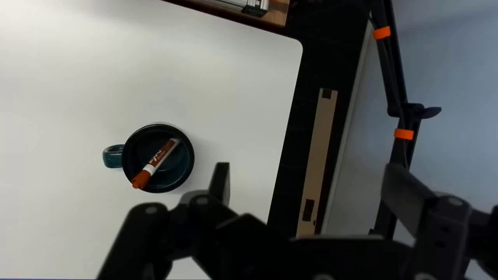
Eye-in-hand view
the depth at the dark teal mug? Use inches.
16.6

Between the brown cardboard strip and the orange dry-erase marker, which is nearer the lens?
orange dry-erase marker

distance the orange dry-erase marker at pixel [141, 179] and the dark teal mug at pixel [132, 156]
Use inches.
1.6

